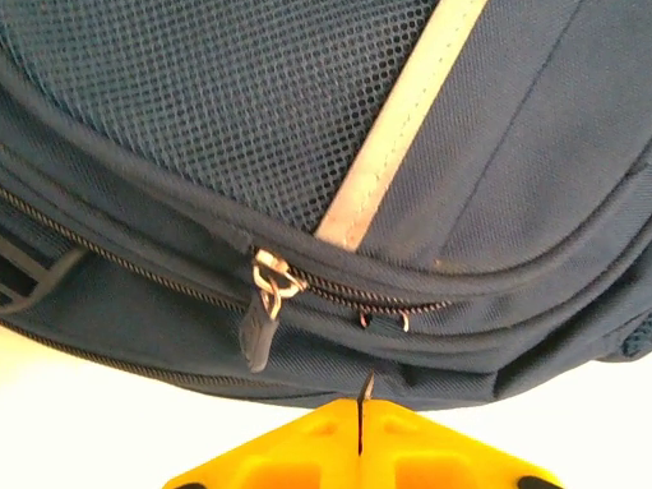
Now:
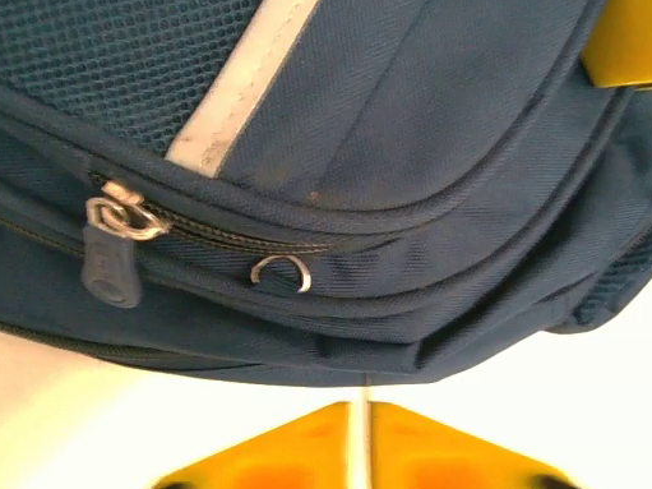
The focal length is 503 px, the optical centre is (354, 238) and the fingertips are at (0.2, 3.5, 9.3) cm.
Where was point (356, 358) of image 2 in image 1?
[439, 386]
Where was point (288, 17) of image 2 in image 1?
[416, 101]
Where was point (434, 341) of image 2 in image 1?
[509, 372]
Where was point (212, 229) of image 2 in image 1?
[346, 289]
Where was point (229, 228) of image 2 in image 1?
[361, 289]
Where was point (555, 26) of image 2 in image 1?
out of view
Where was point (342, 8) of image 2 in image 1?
[463, 89]
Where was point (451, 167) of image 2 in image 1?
[556, 231]
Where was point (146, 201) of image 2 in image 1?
[292, 267]
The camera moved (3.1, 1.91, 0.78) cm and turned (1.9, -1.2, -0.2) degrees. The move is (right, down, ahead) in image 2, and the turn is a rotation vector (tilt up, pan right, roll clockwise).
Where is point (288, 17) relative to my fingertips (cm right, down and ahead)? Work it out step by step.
In image 1: (416, 101)
Lens distortion: small
Corrected for the turn = (416, 101) rotated by (-1.9, 1.2, 0.2) degrees = (427, 119)
Shift in x = 427 - 288 = 139 px
Pixels from centre = 427 - 354 = 73 px
Depth = (focal length · move right - pixels from centre · move ahead) / shift = (503 · 3.1 - 73 · 0.78) / 139 = (1559.3 - 56.94) / 139 = 1502.36 / 139 = 10.8 cm
Right of the camera = (x - centre x) · depth / focal length = (288 - 354) · 10.8 / 503 = -1.4 cm
Down from the camera = (y - centre y) · depth / focal length = (17 - 238) · 10.8 / 503 = -4.7 cm
From the fingertips = (right, down, depth) - fingertips = (-1.4, -4.7, 10.8) - (0.2, 3.5, 9.3) = (-1.6, -8.2, 1.5) cm
Between the fingers? no
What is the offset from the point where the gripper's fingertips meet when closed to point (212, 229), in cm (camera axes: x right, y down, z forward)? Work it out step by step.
In image 1: (346, 289)
Lens distortion: small
Corrected for the turn = (346, 289) rotated by (-1.9, 1.2, 0.2) degrees = (356, 306)
Shift in x = 356 - 212 = 144 px
Pixels from centre = 356 - 354 = 2 px
Depth = (focal length · move right - pixels from centre · move ahead) / shift = (503 · 3.1 - 2 · 0.78) / 144 = (1559.3 - 1.56) / 144 = 1557.74 / 144 = 10.8 cm
Right of the camera = (x - centre x) · depth / focal length = (212 - 354) · 10.8 / 503 = -3.0 cm
Down from the camera = (y - centre y) · depth / focal length = (229 - 238) · 10.8 / 503 = -0.2 cm
From the fingertips = (right, down, depth) - fingertips = (-3.0, -0.2, 10.8) - (0.2, 3.5, 9.3) = (-3.2, -3.7, 1.5) cm
Between the fingers? no
